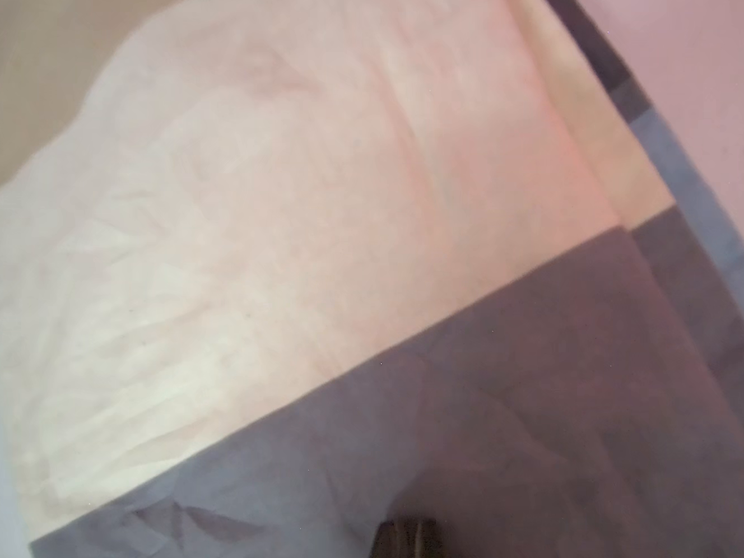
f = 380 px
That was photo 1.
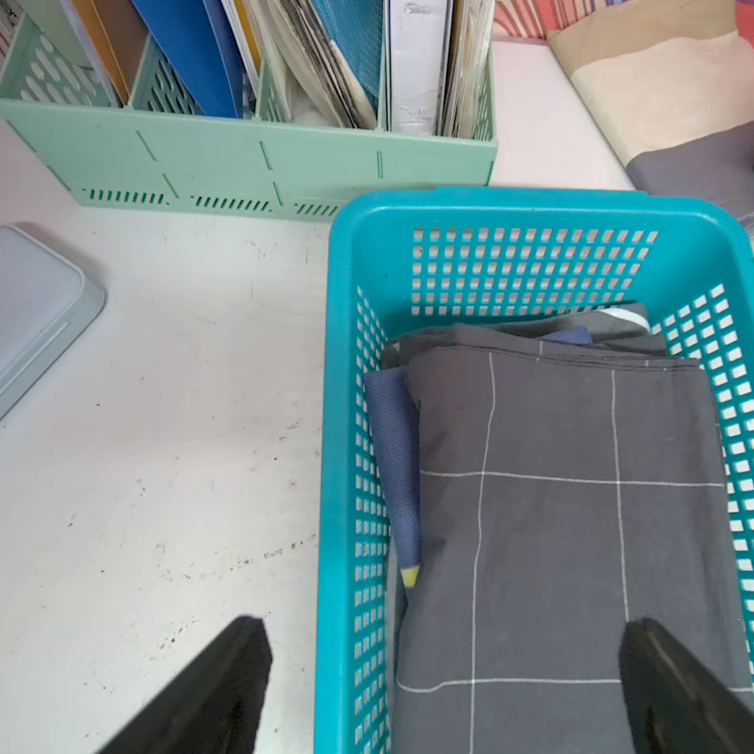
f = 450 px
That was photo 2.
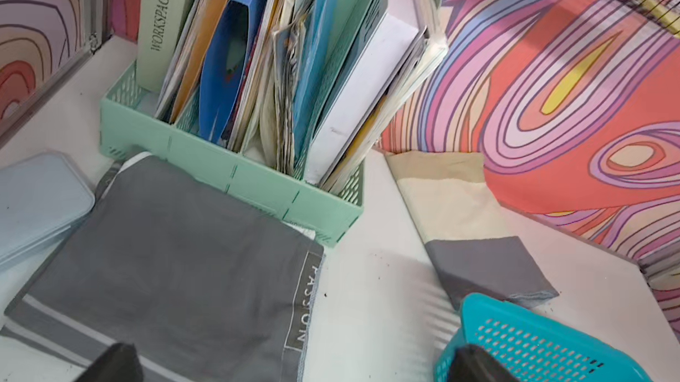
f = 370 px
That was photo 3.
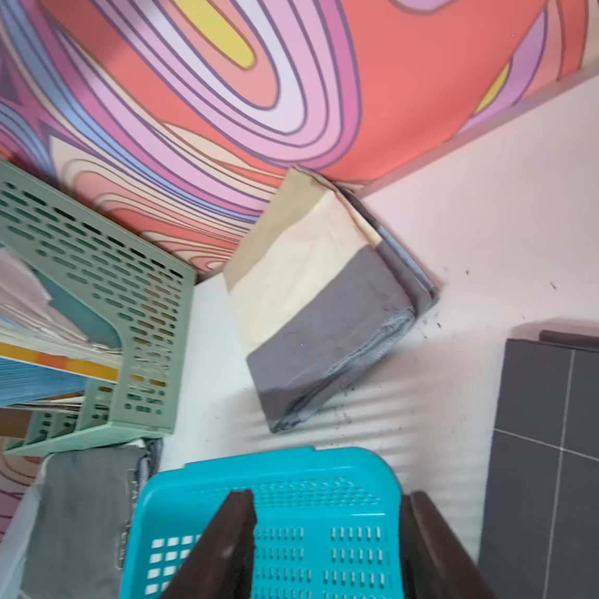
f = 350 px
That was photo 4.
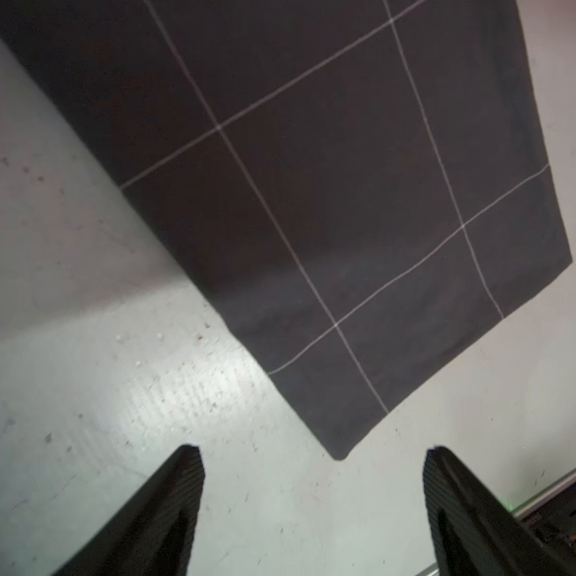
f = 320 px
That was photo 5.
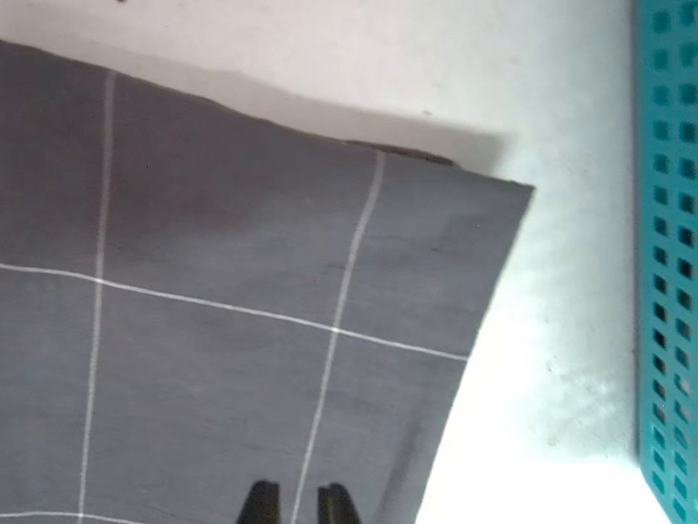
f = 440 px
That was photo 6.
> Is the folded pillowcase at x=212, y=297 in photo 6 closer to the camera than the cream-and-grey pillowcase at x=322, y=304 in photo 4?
Yes
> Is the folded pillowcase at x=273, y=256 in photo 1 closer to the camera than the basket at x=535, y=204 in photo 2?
Yes
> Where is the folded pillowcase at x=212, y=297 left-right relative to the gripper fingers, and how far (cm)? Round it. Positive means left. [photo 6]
3
